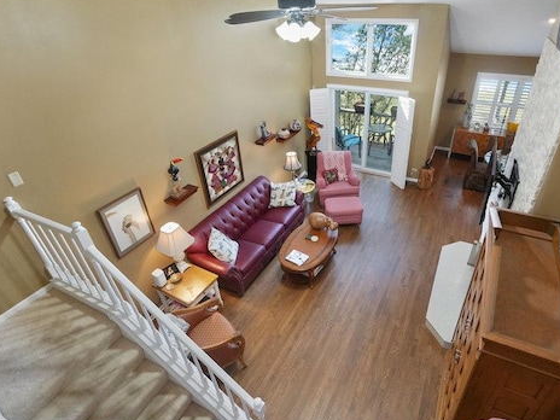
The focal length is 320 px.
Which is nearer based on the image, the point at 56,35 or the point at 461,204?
the point at 56,35

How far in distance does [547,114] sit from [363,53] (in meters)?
4.37

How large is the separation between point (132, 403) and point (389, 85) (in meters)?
6.14

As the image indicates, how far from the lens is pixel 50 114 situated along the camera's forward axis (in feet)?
9.45

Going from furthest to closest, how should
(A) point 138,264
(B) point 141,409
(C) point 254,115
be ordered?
(C) point 254,115
(A) point 138,264
(B) point 141,409

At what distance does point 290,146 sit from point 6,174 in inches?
174

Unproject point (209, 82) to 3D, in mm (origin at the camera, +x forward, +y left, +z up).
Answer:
(4209, 887, 1666)

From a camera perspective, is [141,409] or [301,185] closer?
[141,409]

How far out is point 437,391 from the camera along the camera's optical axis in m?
3.18

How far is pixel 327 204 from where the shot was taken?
5665mm

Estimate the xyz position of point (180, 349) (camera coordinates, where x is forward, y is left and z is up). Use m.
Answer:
(2.71, 0.76, -1.09)

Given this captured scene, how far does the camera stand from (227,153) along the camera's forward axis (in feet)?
15.7

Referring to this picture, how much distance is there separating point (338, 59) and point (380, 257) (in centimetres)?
413

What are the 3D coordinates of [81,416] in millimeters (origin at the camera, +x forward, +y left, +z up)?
(2438, 1306, -1383)

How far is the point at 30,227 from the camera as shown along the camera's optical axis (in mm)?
2890

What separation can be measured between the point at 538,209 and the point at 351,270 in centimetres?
285

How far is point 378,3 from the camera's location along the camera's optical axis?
5213 millimetres

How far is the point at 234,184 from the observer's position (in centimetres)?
508

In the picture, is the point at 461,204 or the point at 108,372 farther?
the point at 461,204

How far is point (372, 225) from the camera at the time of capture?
18.4 feet

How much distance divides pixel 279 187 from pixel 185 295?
2359 mm

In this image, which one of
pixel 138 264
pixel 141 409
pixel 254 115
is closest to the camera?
pixel 141 409

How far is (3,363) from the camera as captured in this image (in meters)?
2.68
